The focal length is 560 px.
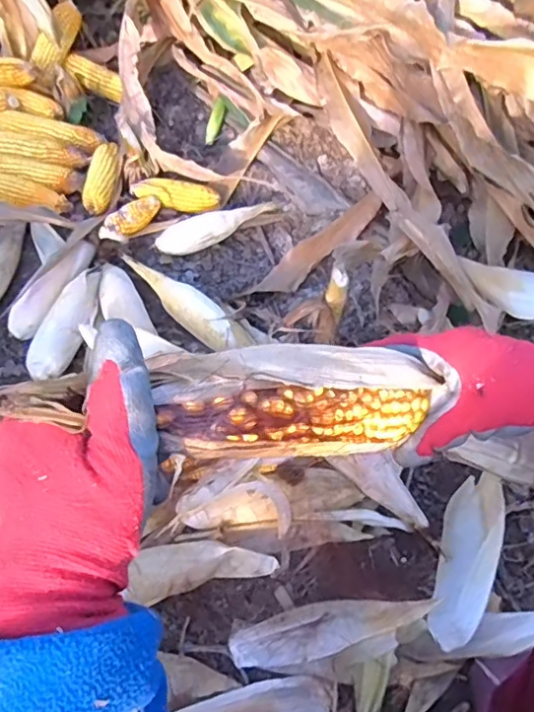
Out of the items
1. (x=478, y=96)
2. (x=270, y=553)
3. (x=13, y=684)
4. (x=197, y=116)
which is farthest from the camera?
(x=197, y=116)

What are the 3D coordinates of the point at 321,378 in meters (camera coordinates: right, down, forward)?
(0.030, 0.012, 0.311)

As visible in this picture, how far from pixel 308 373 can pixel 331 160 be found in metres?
0.94

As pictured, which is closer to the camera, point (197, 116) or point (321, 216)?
point (321, 216)

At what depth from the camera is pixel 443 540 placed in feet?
2.54

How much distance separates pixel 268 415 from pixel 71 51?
4.297 feet

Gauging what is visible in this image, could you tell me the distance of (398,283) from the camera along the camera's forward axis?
1.00 metres

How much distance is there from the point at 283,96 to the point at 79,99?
1.440ft

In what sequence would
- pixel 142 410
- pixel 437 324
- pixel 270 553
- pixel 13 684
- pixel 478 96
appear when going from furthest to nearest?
1. pixel 478 96
2. pixel 437 324
3. pixel 270 553
4. pixel 142 410
5. pixel 13 684

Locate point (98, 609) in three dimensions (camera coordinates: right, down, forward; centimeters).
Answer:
(-6.8, 10.2, 22.7)

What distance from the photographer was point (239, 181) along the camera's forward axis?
1120 mm

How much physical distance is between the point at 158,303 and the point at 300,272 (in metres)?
0.26

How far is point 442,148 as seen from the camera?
3.351 feet

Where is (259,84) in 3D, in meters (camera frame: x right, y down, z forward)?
(-0.016, -0.591, 1.228)

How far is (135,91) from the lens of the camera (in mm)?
1121

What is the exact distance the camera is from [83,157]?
1.14 meters

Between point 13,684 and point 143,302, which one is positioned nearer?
point 13,684

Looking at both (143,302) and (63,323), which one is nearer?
(63,323)

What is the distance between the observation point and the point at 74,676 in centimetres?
20.4

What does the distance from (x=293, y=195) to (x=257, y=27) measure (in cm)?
37.0

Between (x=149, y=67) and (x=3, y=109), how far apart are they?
0.34 meters

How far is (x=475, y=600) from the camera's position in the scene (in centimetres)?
70.6

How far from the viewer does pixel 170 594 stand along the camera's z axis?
0.71m
